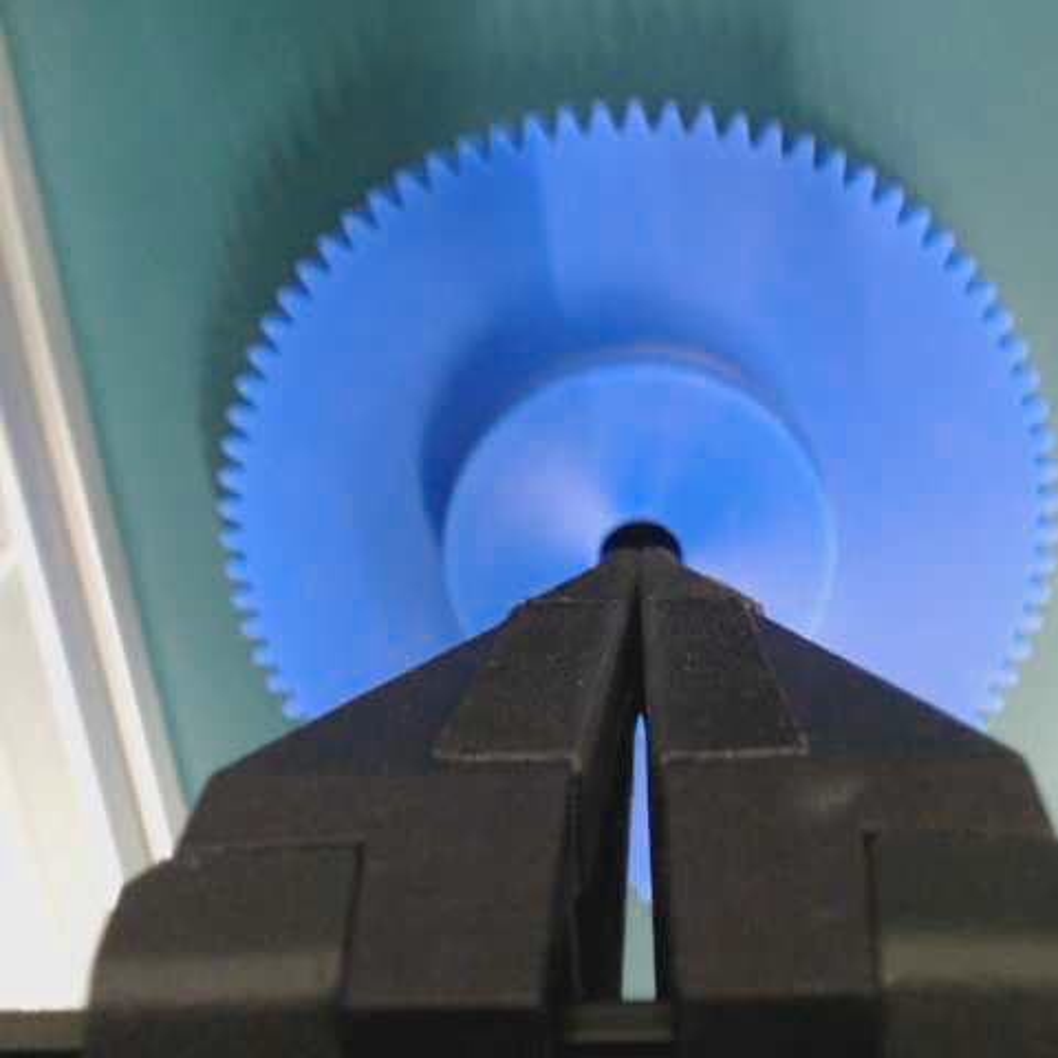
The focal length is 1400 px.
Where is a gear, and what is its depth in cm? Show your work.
Position in the image: (596, 325)
Edges: (235, 407), (1046, 415)
Span in pixels = √((1046 - 235)² + (415 - 407)²) = 811 px
Physical span ≈ 12.5 cm
Depth = focal length · physical span / span in pixels = 1400 · 12.5 / 811 = 21.6 cm
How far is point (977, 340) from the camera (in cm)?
21.3
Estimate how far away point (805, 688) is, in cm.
11.2
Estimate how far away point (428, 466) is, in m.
0.22
